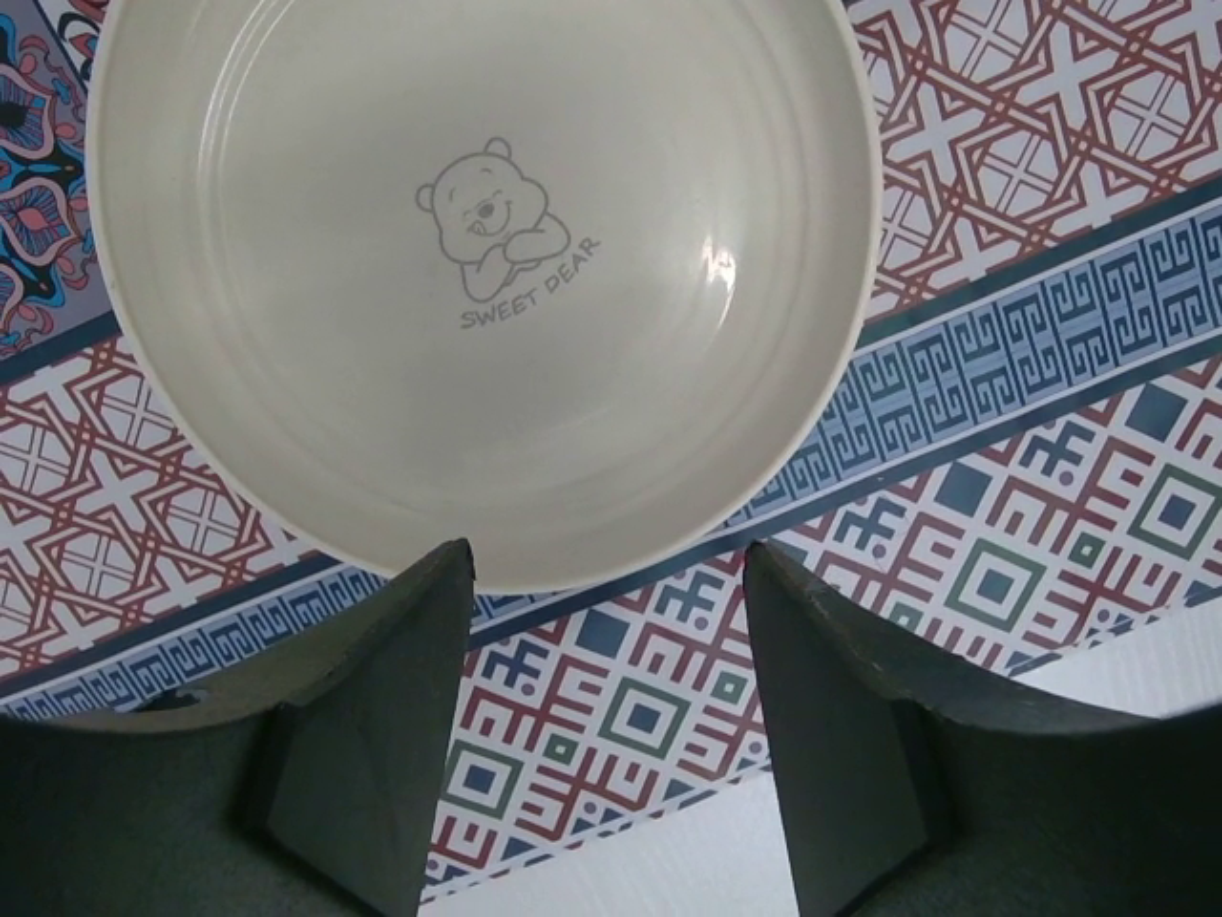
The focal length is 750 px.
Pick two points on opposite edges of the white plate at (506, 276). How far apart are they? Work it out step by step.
Real size ≈ 19.0 cm
Opposite edges: (111, 296), (865, 296)
Size in pixels = 865 - 111 = 754 px
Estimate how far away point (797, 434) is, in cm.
19.9
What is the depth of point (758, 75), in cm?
19.9
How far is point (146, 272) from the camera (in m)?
0.19
